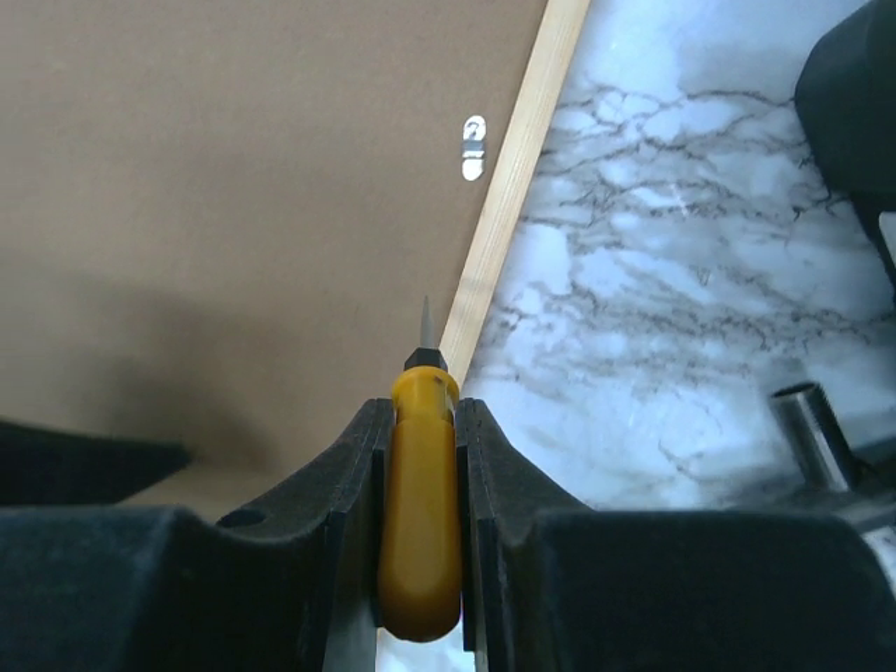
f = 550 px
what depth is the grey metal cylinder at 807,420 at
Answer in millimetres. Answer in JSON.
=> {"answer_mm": 216}
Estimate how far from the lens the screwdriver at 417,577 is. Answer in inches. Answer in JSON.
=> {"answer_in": 3.7}
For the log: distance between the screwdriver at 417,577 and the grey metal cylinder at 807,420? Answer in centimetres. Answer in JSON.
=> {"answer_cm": 19.2}
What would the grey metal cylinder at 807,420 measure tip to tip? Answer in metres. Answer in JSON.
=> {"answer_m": 0.044}
